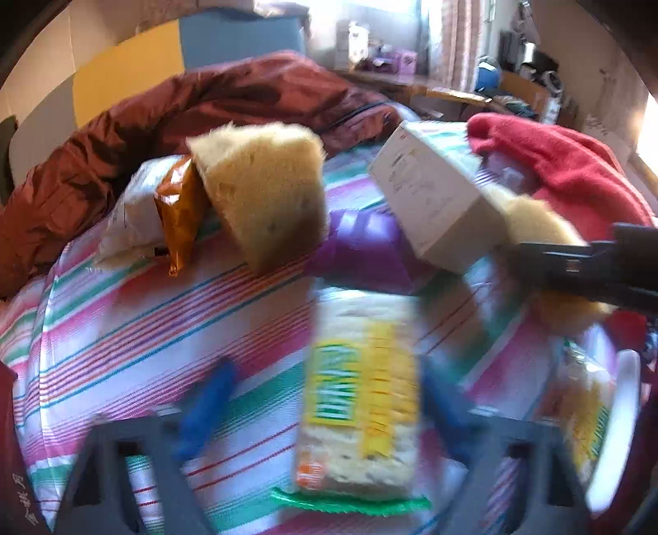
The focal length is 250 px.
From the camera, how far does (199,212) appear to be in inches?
5.76

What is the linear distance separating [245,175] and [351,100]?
21.9 cm

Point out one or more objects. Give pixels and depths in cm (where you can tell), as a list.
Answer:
- white plate [617,428]
- cracker packet [362,403]
- cloth [144,329]: 12.5 cm
- orange packet [177,214]: 12.9 cm

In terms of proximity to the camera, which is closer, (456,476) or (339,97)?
(456,476)

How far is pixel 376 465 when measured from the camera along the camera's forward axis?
0.216 ft

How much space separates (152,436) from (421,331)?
130mm

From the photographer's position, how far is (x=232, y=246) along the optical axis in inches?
6.51

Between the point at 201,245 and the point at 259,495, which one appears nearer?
the point at 259,495

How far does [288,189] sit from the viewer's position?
13.3 centimetres

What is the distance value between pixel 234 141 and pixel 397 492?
0.163m

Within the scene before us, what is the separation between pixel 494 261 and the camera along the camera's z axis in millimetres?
157

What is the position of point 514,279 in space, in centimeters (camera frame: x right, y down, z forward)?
(14.0, -0.6, 14.7)

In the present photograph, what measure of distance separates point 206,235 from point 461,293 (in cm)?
18.2

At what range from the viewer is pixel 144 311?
13.3cm

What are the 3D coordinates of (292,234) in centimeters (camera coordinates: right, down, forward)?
(-2.0, -3.3, 15.6)

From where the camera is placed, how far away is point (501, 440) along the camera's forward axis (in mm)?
51

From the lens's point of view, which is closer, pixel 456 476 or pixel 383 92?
pixel 456 476

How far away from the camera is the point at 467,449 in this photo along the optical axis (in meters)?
0.056
